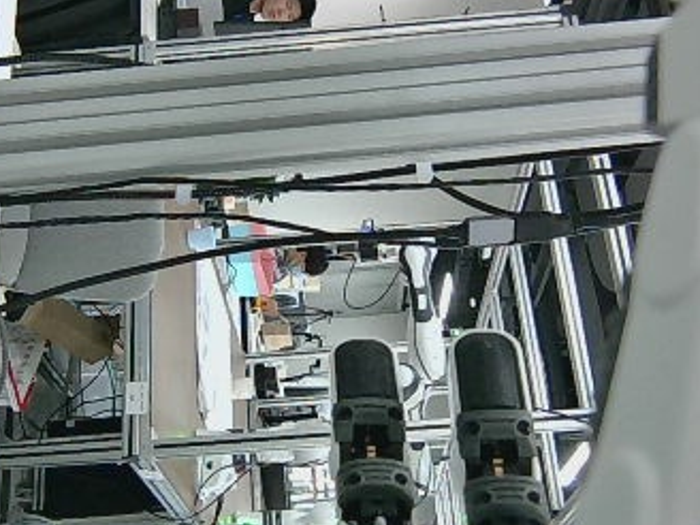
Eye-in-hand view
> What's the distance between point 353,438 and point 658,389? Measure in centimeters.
15.1
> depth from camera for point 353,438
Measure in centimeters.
23.8
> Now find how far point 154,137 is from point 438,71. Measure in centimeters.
15.3
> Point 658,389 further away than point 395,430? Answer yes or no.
No
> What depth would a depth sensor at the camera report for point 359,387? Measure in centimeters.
24.6
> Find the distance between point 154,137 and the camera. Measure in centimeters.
52.1
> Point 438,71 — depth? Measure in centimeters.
53.1
